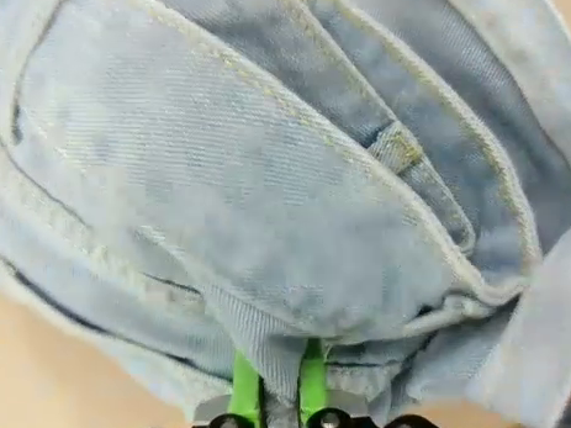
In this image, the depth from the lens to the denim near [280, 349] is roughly 4.9 inches.
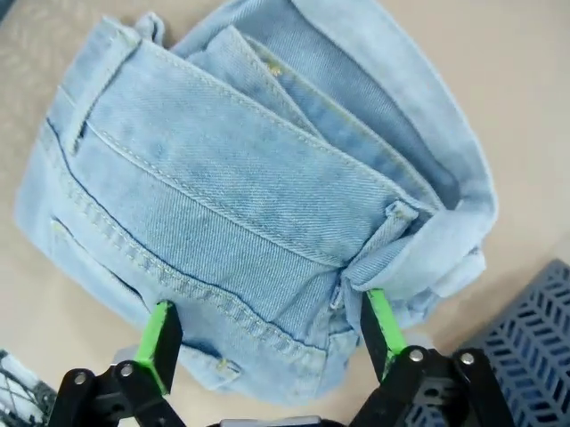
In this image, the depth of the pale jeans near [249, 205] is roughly 4.7 inches.
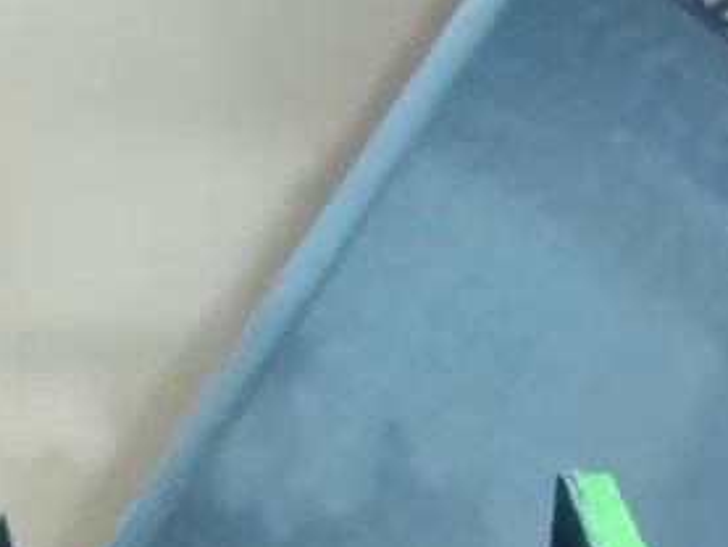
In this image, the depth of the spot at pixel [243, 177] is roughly 10.8 inches.
